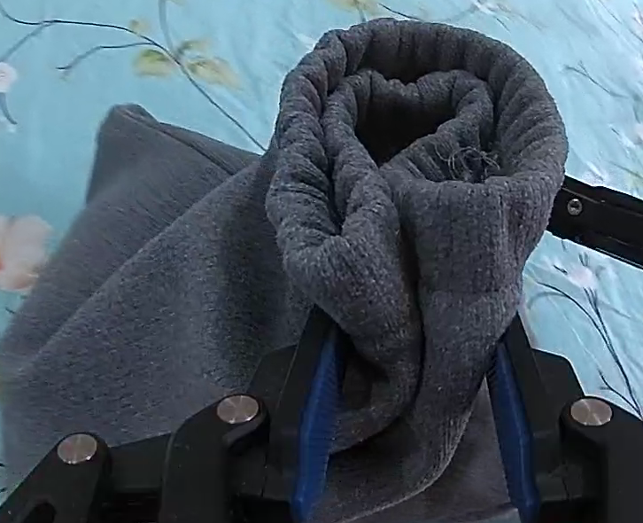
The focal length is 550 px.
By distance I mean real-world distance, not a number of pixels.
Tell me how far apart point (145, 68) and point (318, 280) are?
1.063ft

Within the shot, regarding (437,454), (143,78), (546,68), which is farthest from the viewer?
(546,68)

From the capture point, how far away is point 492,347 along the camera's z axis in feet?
0.342

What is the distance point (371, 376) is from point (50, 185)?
0.844ft

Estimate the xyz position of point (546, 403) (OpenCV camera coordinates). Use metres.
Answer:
(0.035, 0.024, 0.082)

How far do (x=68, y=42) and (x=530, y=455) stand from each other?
15.75 inches

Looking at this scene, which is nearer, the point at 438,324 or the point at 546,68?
the point at 438,324

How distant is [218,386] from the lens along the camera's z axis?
0.141 metres

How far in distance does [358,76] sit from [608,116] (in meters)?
0.464

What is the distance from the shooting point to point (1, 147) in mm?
296

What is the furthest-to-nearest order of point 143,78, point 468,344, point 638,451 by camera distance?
point 143,78, point 468,344, point 638,451

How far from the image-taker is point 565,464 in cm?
7.2

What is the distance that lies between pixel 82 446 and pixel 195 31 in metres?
0.391

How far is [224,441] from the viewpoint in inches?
3.13

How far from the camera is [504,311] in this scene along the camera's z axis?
0.104 meters

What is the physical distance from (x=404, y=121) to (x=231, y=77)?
287 mm

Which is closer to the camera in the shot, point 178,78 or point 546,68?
point 178,78

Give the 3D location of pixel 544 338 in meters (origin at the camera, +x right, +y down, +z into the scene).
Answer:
(0.138, 0.052, 0.324)

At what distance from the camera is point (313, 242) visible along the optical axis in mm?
108

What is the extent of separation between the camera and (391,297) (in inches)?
4.06

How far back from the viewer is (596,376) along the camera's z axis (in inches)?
12.51

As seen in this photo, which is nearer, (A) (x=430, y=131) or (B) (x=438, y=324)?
(B) (x=438, y=324)

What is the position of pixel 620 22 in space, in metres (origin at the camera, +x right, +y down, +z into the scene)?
(0.432, -0.341, 0.653)
